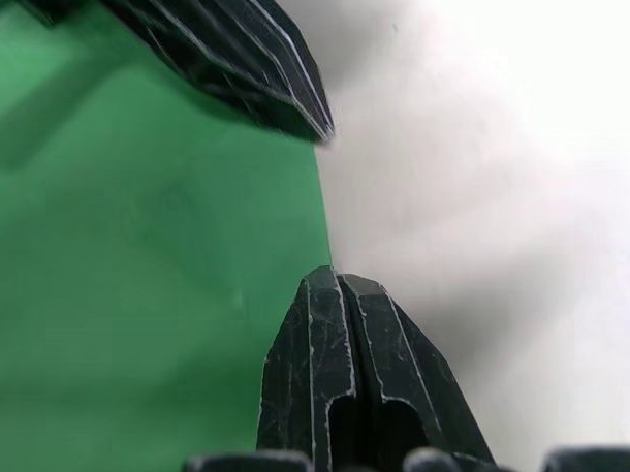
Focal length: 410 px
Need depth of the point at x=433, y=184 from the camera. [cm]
Estimated at 12.0 cm.
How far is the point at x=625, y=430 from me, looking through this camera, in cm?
That's 10.0 cm.
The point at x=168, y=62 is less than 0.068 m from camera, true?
no
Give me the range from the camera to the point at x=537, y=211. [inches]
Maybe 4.7 in.
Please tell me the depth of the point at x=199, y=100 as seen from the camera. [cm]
The camera is 12.0 cm from the point at x=199, y=100.
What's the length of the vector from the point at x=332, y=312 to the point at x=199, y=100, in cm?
Approximately 8.1 cm.
